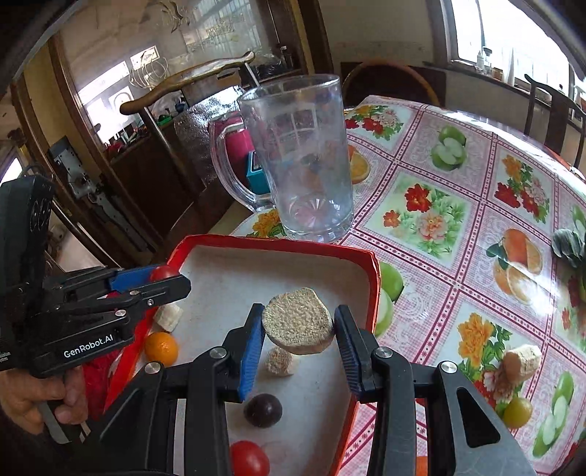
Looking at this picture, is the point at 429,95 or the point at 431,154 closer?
the point at 431,154

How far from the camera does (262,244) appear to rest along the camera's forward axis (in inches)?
8.20

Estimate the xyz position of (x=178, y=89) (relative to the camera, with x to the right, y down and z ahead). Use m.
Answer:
(-0.321, -0.436, 0.422)

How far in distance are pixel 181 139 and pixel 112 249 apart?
79.9cm

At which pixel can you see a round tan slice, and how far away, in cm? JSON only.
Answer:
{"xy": [297, 320], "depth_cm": 11.0}

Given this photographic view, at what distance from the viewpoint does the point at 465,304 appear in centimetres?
15.1

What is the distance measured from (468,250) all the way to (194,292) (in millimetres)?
284

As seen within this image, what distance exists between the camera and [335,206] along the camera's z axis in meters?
0.201

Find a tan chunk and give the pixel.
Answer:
(520, 363)

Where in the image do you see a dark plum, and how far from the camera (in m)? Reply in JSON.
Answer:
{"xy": [263, 410], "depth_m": 0.119}

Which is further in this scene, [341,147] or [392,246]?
[392,246]

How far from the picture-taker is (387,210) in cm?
23.3

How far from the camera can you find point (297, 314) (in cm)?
11.1

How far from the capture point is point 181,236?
33.8 centimetres

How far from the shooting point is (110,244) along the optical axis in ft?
2.782

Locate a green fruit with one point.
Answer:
[517,412]

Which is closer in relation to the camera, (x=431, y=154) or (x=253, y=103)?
(x=253, y=103)

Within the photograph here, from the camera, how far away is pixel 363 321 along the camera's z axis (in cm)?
15.9

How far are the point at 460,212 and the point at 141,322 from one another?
0.356 meters

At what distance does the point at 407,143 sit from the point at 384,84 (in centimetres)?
138.9

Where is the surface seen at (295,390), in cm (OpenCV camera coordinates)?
(-0.2, 10.1, 14.3)

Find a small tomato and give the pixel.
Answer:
(249, 458)
